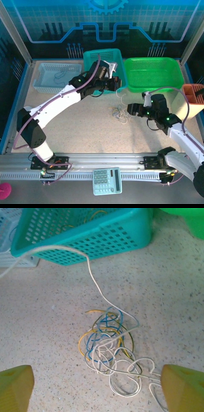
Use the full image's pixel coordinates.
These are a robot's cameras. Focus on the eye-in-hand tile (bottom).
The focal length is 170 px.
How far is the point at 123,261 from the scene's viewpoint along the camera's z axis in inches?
11.46

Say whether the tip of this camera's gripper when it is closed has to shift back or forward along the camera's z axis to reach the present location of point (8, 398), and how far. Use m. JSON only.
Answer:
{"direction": "back", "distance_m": 0.025}

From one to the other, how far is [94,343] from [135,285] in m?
0.114

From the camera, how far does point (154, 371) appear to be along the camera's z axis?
0.693 ft

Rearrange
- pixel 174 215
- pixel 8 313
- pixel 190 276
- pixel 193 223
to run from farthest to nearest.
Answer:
pixel 8 313, pixel 174 215, pixel 190 276, pixel 193 223

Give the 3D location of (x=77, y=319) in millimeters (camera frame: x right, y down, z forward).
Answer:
(-45, 17, 302)

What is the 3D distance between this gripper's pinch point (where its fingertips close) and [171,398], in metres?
0.040

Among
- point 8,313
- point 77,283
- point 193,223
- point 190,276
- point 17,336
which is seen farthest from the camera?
point 8,313

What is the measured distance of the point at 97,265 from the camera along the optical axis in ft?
1.050

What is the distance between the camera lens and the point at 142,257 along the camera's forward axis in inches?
10.81

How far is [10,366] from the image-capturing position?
1.172 feet

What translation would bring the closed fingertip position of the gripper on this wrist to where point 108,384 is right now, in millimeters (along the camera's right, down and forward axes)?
(13, 70, 142)

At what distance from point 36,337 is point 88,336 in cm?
13.1

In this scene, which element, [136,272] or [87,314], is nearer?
[136,272]

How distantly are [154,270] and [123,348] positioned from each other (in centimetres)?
12.7

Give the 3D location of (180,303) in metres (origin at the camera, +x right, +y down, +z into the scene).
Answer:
(0.103, -0.009, 0.222)

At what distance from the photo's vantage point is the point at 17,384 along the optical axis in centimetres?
7.5

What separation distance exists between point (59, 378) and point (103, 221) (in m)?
0.247

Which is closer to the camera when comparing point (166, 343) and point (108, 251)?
point (166, 343)

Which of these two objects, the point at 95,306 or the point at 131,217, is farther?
the point at 95,306

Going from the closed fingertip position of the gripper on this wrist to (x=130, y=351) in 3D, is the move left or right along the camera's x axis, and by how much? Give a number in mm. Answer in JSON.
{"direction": "right", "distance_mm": 43}

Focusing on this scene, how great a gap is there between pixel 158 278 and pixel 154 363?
4.74 inches

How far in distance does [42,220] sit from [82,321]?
0.232 m

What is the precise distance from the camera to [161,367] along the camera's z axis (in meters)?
0.209

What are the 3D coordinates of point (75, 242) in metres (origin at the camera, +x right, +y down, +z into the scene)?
(-0.040, -0.102, 0.251)

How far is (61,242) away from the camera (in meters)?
0.223

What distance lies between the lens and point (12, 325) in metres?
0.402
